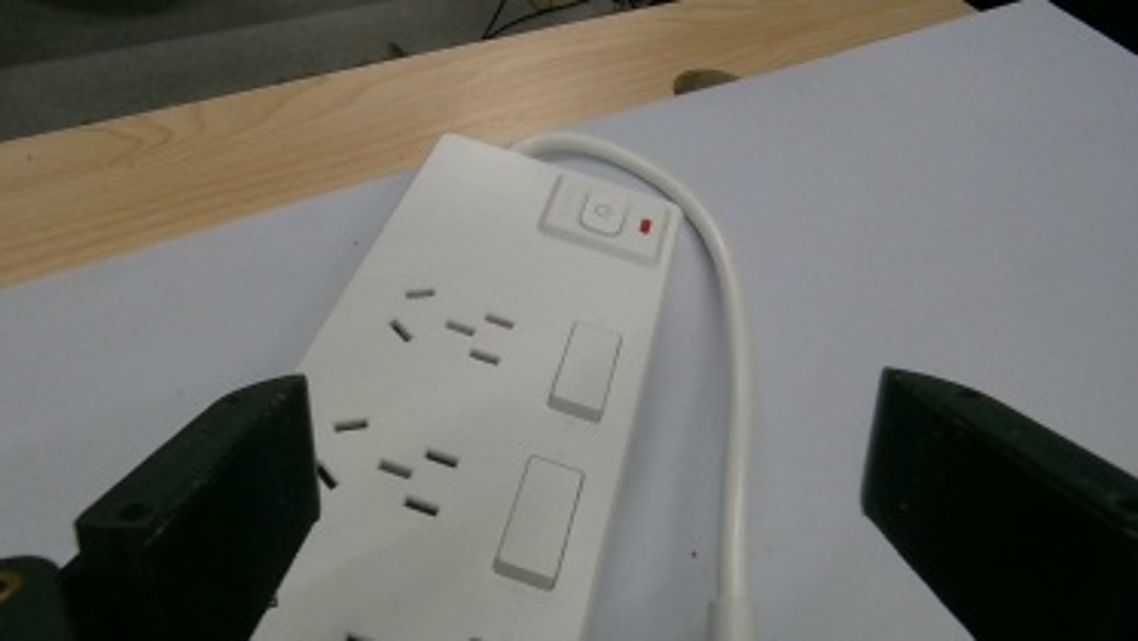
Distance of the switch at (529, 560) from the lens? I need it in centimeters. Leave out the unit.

14.5

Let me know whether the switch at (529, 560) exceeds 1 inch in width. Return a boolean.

false

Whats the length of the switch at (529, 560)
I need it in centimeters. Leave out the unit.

2.9

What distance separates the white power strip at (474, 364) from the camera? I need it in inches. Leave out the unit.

6.8

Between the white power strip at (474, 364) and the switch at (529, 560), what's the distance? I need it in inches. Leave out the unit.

2.1

